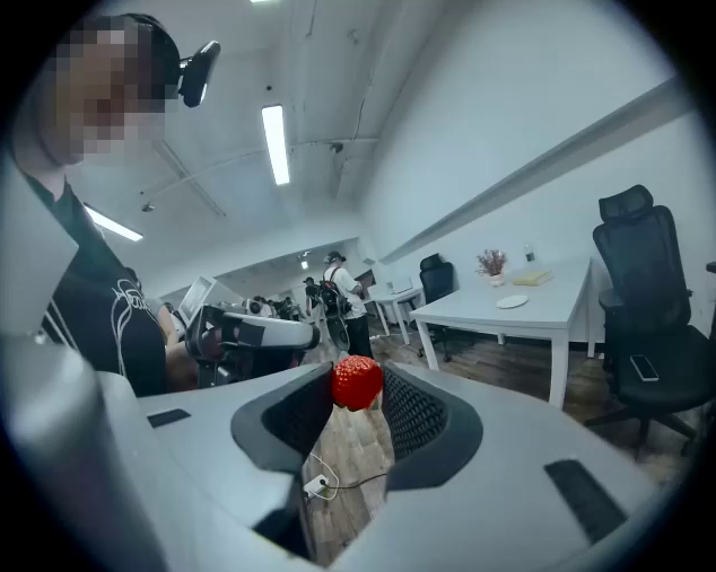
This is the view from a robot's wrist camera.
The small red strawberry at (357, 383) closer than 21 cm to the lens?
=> Yes
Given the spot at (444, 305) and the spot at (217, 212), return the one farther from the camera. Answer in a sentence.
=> Of the spot at (444, 305) and the spot at (217, 212), the camera is farther from the spot at (217, 212).
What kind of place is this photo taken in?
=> It is an indoor office-like room with white walls and a wood-look floor.
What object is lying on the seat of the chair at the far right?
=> A smartphone
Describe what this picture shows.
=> A gripper holds a small red, bumpy, strawberry-like object in a bright room with white tables, black office chairs and several people, one of them close by on the left with a blurred face.
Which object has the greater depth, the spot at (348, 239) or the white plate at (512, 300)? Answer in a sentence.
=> Of the two, the spot at (348, 239) and the white plate at (512, 300), the farther is the spot at (348, 239).
